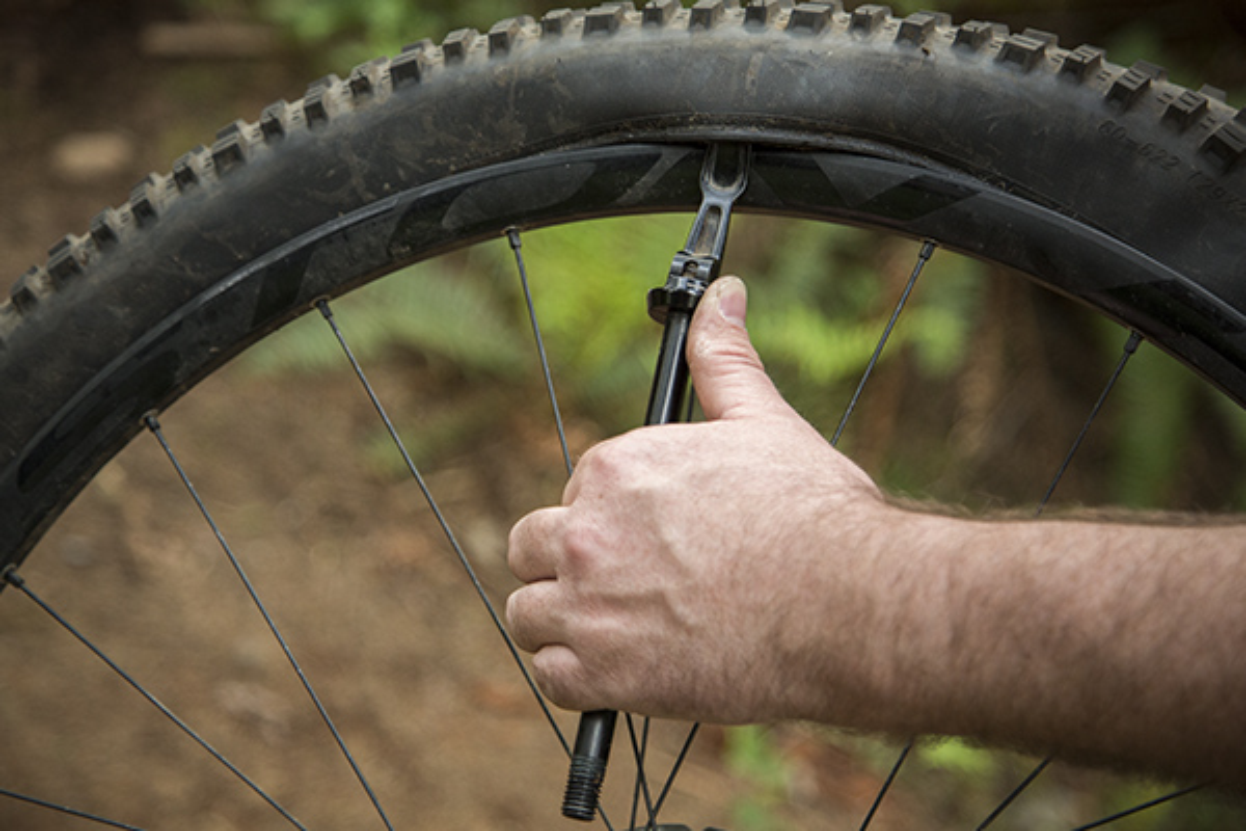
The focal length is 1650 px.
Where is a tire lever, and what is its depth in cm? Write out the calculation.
Location: (669, 406)
Edge pixels: (576, 817), (725, 144)
Size in the image = sqrt((725 - 576)**2 + (817 - 144)**2) = 689 px
Real size ~ 22.0 cm
Depth = focal length * real size / size in the image = 1650 * 22.0 / 689 = 52.7 cm
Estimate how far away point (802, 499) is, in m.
0.472
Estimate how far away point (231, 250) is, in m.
0.563
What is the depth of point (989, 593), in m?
0.437
